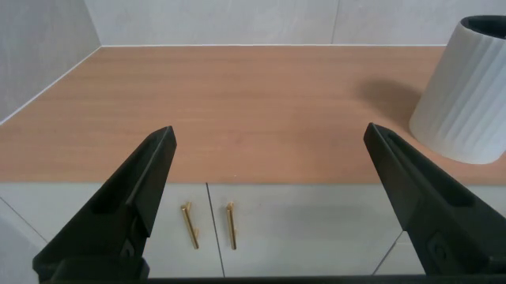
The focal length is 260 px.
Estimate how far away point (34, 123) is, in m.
0.547
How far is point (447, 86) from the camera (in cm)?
39.9
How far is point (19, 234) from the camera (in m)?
0.559
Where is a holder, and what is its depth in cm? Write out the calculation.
Position in the image: (466, 91)
Edges: (457, 24), (457, 160)
Size in pixels = 160 − 24 = 136 px
Actual size ≈ 21.7 cm
Distance from the camera = focal length × actual size ÷ size in pixels = 260 × 21.7 ÷ 136 = 41.5 cm
